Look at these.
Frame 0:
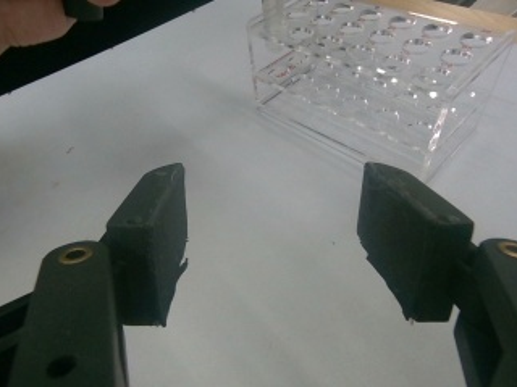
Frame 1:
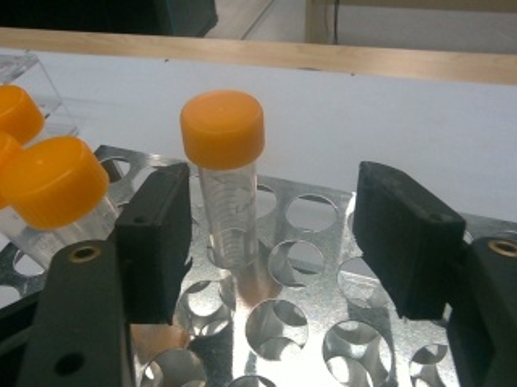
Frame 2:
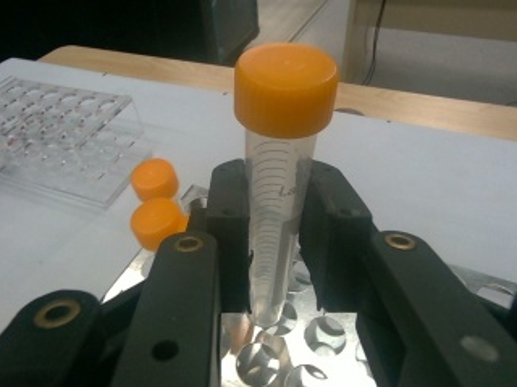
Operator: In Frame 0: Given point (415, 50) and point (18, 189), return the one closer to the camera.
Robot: point (415, 50)
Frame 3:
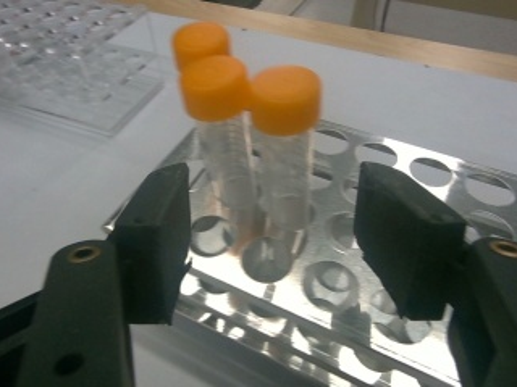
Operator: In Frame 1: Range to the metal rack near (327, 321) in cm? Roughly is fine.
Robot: 10
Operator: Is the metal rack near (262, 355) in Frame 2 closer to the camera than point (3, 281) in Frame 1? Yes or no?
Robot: no
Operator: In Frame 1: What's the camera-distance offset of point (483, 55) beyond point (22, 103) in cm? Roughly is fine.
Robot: 29
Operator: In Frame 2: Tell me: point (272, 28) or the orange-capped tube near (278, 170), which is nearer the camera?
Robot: orange-capped tube near (278, 170)
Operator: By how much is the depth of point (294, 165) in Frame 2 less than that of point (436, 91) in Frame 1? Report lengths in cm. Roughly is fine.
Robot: 24
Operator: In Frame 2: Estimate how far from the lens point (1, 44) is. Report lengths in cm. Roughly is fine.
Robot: 104
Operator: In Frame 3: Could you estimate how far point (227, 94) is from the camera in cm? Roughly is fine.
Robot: 10
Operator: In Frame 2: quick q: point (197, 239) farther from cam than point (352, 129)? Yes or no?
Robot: no
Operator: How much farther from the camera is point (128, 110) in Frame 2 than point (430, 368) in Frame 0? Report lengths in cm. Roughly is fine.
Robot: 19
